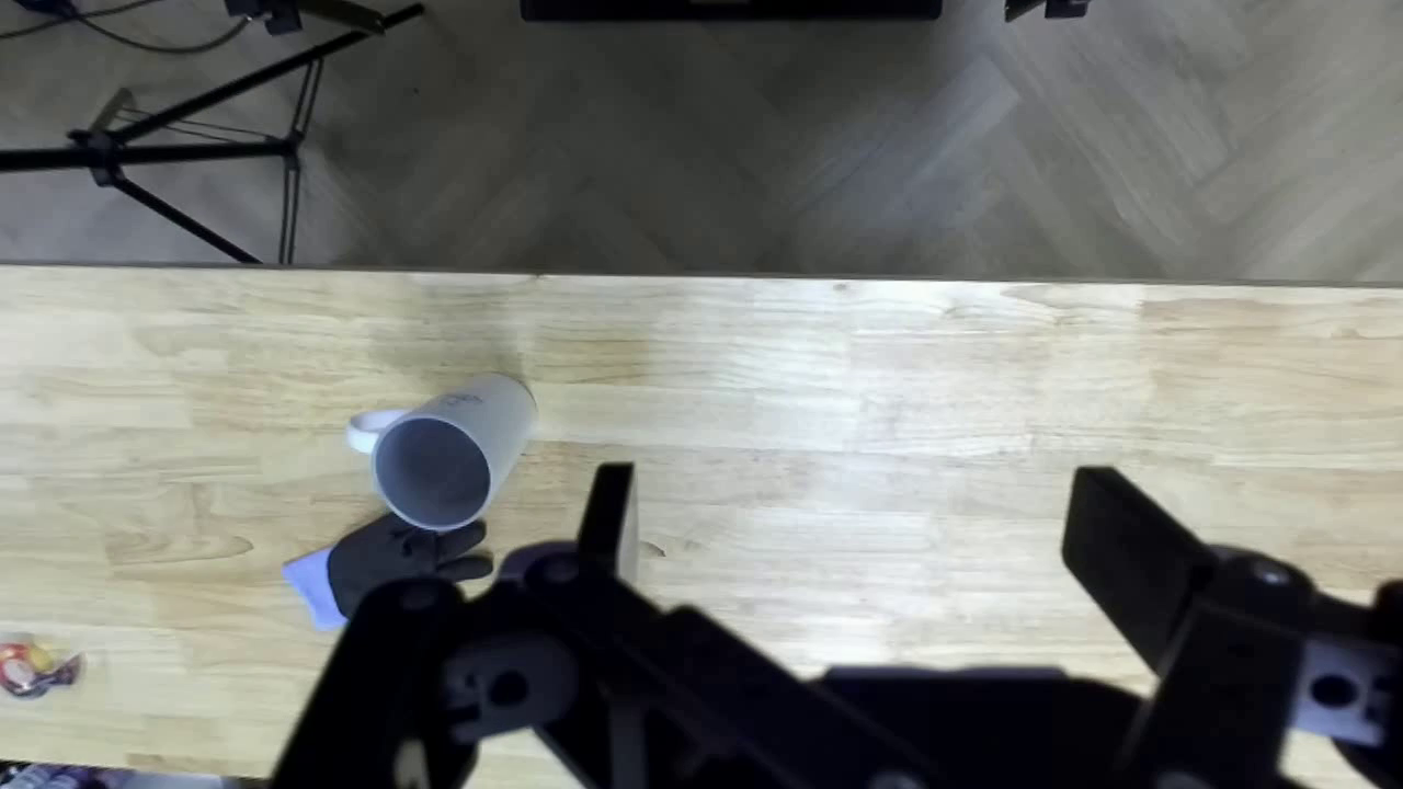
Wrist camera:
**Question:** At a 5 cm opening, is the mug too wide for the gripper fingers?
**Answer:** yes

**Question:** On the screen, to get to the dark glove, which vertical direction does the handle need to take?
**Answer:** down

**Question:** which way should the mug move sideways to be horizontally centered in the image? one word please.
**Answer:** right

